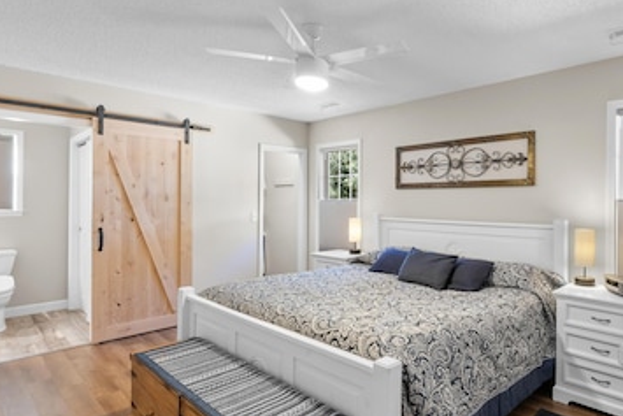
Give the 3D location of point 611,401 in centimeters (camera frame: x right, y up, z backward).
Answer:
(193, -124, -242)

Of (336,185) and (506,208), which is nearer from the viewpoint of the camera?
(506,208)

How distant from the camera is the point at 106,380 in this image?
11.7 ft

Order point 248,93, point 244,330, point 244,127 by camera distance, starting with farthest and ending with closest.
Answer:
1. point 244,127
2. point 248,93
3. point 244,330

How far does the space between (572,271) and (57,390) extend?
398 centimetres

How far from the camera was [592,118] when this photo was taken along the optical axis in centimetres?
299

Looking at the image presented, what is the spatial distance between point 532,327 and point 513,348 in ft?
1.05

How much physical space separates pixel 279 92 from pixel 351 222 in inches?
67.0

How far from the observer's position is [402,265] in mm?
3646

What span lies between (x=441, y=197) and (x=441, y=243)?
1.60 feet

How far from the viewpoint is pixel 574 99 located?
3107 millimetres

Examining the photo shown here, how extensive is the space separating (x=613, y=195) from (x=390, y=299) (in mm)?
1896

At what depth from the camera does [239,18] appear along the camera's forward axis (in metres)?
2.64

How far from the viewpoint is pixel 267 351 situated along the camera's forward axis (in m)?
2.44

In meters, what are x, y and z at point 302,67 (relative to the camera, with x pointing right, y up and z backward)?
(-0.03, 0.85, -2.55)

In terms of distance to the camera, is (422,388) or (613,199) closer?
(422,388)

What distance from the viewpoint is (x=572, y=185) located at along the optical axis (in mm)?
3125

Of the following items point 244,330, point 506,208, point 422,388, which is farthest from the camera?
point 506,208

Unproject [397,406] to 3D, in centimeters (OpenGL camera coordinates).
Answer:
(38, -83, -175)

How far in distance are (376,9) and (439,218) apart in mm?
2444

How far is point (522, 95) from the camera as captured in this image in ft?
11.4

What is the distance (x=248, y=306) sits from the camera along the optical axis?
2.90 m

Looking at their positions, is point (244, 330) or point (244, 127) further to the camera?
point (244, 127)
